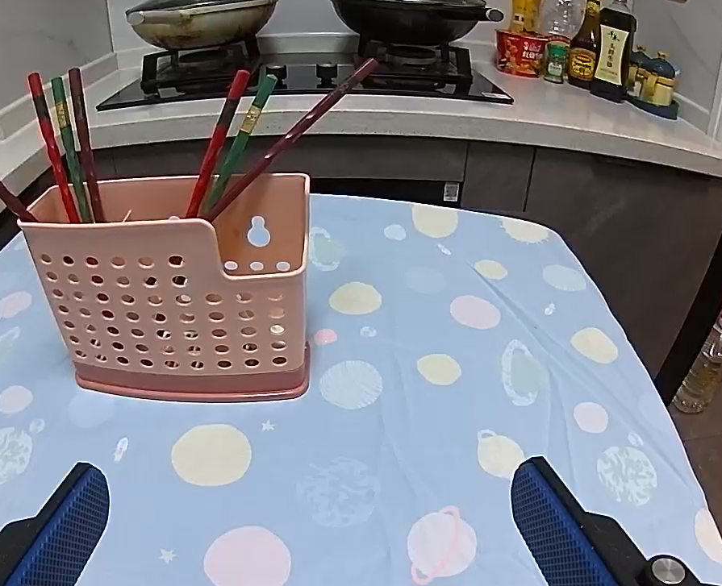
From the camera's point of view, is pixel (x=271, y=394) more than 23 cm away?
yep
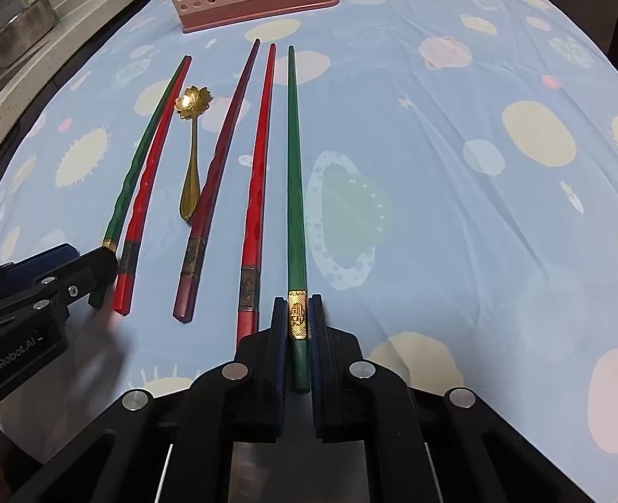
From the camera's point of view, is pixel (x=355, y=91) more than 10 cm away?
yep
